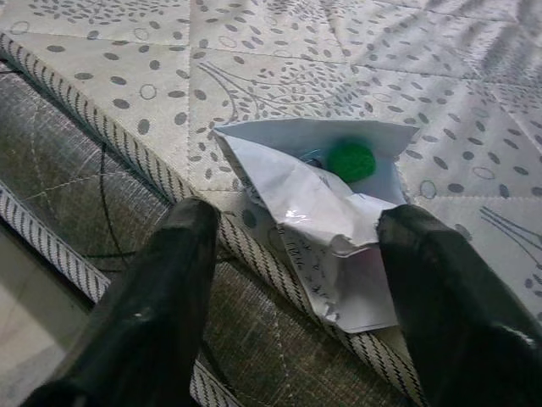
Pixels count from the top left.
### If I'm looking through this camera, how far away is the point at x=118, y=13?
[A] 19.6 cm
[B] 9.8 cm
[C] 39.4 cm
[A] 19.6 cm

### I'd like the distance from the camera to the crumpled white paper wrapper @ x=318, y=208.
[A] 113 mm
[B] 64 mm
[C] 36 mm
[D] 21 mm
[A] 113 mm

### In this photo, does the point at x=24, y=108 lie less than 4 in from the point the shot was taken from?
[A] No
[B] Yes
[A] No

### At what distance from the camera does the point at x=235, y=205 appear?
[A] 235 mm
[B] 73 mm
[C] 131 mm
[C] 131 mm

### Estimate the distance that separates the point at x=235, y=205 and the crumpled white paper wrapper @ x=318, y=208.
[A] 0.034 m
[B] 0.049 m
[A] 0.034 m

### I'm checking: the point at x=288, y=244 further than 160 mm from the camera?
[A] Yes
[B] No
[B] No

